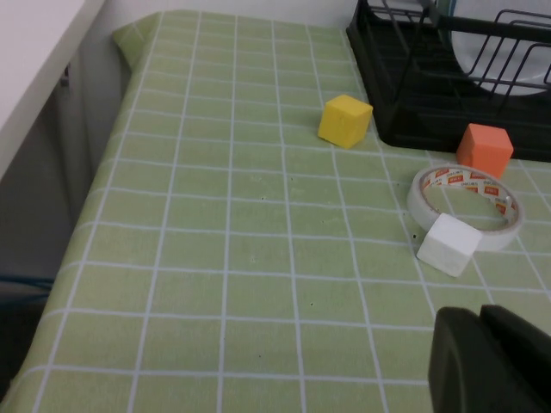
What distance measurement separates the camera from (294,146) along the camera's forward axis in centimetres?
51.0

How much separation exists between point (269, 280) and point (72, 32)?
40.0cm

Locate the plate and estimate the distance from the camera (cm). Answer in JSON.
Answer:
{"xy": [495, 62], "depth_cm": 61.3}

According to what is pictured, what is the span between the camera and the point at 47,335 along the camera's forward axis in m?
0.312

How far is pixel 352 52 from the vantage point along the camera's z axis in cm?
72.3

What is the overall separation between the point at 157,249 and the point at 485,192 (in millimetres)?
298

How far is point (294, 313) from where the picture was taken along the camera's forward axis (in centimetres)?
34.6

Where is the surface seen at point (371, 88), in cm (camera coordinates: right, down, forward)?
(11.8, -15.1, 62.3)

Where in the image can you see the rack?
(405, 60)

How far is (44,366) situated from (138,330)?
0.178 feet

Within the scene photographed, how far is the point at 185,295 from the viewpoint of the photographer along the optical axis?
34.6 cm

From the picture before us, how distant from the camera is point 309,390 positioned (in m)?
0.305

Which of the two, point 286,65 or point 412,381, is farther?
point 286,65

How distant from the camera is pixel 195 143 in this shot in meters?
0.491

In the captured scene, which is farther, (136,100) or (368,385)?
(136,100)

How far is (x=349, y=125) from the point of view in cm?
50.7

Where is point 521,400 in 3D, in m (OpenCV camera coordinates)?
(0.036, 0.027, 0.075)

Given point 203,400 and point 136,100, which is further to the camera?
point 136,100

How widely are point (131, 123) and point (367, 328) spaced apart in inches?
11.89
